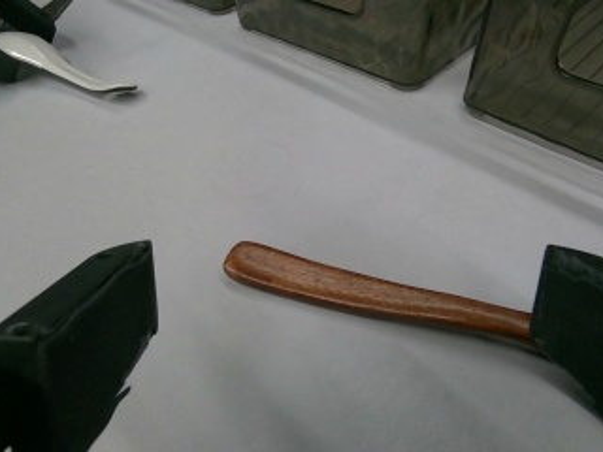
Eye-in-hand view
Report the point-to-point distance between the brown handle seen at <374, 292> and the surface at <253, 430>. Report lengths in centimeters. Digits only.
5.6
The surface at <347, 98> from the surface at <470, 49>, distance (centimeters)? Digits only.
8.3
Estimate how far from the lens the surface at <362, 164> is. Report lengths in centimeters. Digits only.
18.5
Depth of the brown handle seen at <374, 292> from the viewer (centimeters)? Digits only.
13.5
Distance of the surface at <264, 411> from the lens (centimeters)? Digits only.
12.0
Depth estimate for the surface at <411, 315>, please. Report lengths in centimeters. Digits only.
13.0
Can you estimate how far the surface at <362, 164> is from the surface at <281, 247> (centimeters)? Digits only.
5.7
